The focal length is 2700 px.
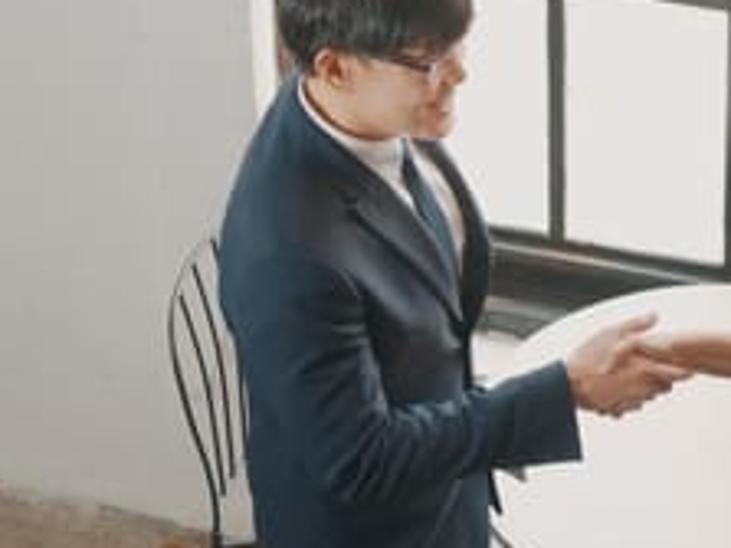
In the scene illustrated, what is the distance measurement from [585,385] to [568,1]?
114 cm

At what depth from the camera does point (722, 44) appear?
14.9ft

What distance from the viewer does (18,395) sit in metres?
5.31

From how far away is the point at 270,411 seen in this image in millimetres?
3586

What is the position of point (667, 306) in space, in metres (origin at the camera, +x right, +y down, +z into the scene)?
(0.49, 0.05, 4.33)

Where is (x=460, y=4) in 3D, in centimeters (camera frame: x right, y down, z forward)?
(12, -34, 344)

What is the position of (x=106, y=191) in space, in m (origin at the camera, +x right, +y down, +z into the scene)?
(-0.47, -0.15, 4.99)

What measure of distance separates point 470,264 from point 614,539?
453 millimetres

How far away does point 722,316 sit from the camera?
14.1 ft

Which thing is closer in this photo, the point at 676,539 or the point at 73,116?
the point at 676,539

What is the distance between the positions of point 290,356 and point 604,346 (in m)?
0.49

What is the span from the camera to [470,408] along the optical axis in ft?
11.7

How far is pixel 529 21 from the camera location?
4700 mm

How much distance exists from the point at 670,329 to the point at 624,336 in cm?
37

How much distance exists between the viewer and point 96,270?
5.09m

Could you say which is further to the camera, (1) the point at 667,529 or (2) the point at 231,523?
(2) the point at 231,523

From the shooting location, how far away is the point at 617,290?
4.81 metres

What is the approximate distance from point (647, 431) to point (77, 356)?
1478mm

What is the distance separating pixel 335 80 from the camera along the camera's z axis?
347 centimetres

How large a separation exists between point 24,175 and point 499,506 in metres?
1.46

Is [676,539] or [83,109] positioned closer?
[676,539]
